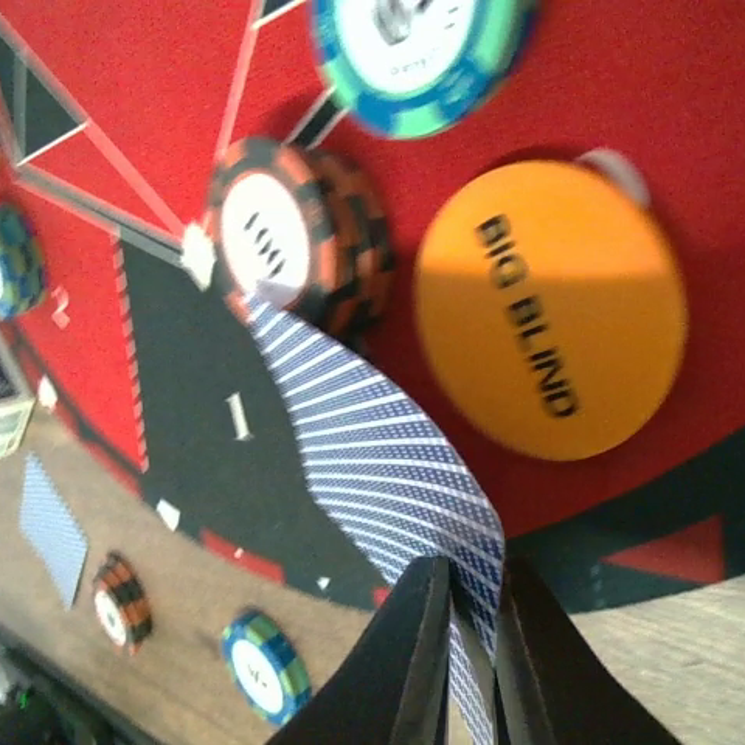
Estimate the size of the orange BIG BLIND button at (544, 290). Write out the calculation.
True size ≈ 4.8 cm
Endpoints: (503, 167), (599, 454)
Apparent size = √((599 - 503)² + (454 - 167)²) = 303 px
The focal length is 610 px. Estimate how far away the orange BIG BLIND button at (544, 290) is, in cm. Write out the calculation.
Depth = focal length · true size / apparent size = 610 · 4.8 / 303 = 9.7 cm
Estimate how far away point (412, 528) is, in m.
0.116
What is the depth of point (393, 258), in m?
0.118
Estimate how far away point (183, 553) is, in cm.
22.8
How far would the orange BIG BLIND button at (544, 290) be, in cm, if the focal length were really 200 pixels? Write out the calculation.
Depth = focal length · true size / apparent size = 200 · 4.8 / 303 = 3.2 cm
